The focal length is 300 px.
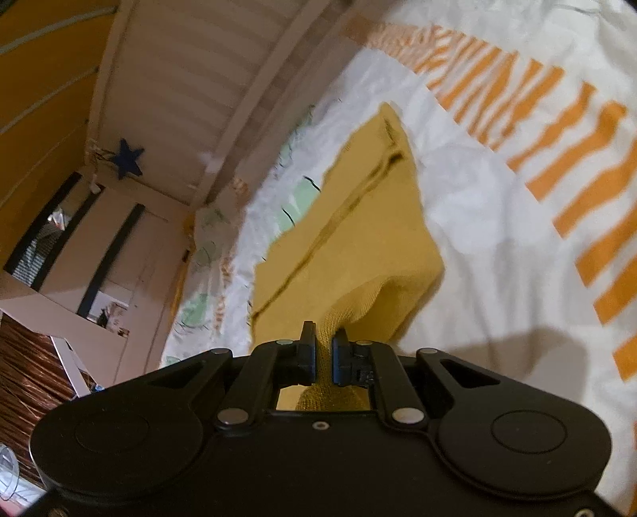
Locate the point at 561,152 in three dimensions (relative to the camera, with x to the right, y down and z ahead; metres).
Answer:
(0.143, -0.066, 0.127)

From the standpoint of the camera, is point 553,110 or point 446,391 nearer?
point 446,391

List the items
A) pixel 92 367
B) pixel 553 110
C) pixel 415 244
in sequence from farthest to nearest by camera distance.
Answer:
1. pixel 92 367
2. pixel 415 244
3. pixel 553 110

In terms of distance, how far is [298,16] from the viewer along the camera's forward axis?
0.789 metres

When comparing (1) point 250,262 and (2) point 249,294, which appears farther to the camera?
(1) point 250,262

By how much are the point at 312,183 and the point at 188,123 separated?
103.0 cm

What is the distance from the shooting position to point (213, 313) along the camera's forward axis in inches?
34.81

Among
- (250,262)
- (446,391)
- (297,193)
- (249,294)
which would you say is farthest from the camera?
(250,262)

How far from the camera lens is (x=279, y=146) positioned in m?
1.029

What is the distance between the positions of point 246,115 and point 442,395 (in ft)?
4.189

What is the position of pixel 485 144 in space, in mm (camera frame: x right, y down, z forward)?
(126, -92, 193)

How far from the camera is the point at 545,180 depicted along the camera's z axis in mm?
136

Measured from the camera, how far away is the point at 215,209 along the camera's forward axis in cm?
130.9

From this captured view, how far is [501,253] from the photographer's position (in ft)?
0.504

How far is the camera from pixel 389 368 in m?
0.079

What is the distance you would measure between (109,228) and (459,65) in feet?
4.925

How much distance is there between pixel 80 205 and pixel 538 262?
1666mm

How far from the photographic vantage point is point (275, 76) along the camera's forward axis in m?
1.014

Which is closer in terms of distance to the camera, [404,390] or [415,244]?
[404,390]

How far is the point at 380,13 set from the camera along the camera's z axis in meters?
0.605

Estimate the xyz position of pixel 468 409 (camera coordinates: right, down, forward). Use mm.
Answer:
(32, 33, 55)

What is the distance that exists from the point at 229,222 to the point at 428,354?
1.182 m

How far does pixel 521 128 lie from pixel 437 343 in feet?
0.525
